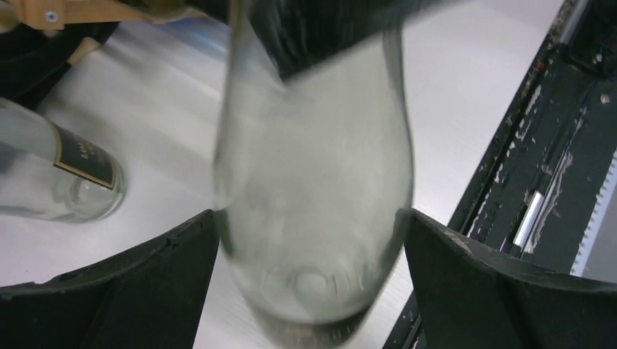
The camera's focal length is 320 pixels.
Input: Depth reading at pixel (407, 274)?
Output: 33.7 cm
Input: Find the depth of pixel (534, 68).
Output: 40.7 cm
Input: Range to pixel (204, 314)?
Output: 31.6 cm
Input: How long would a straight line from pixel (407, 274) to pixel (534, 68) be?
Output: 31.8 cm
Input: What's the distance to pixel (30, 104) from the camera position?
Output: 32.5 cm
